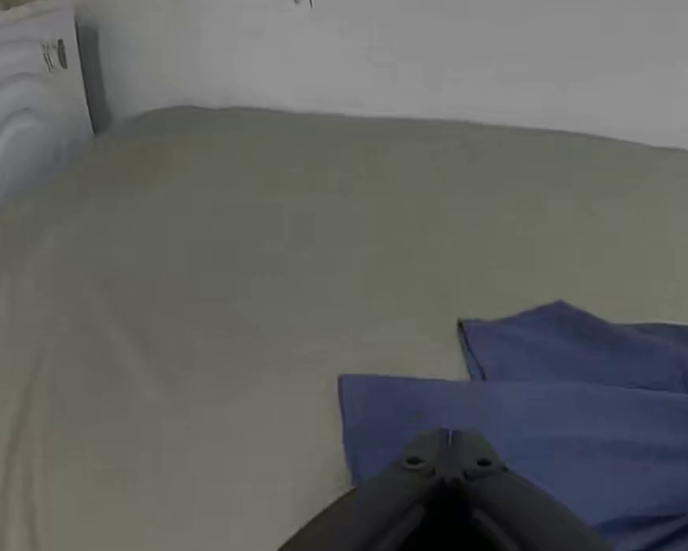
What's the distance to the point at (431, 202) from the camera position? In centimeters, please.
~60.6 centimeters.
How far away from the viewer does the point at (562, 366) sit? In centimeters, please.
~34.2 centimeters.
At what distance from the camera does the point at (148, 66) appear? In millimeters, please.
~1076 millimeters.
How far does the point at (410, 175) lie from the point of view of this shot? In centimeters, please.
~68.0 centimeters.
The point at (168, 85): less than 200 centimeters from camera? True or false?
True.
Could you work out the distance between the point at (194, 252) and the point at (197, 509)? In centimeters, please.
~31.9 centimeters.
